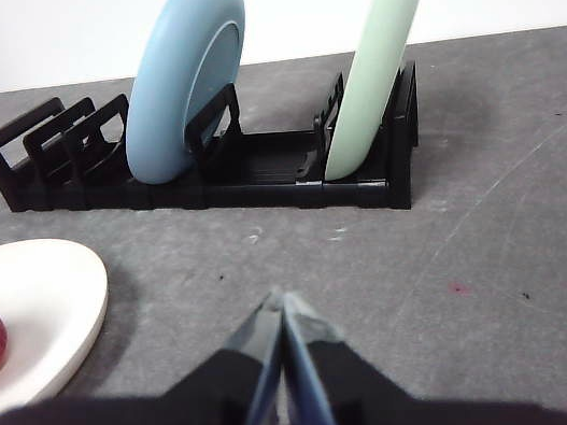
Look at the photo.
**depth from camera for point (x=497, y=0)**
about 660 millimetres

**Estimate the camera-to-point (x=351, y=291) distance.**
about 312 millimetres

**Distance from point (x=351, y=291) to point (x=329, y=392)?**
about 234 millimetres

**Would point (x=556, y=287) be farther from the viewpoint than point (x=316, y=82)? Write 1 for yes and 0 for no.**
0

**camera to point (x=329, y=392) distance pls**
about 81 millimetres

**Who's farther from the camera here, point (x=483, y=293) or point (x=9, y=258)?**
point (x=9, y=258)

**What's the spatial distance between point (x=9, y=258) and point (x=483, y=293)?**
about 348 millimetres

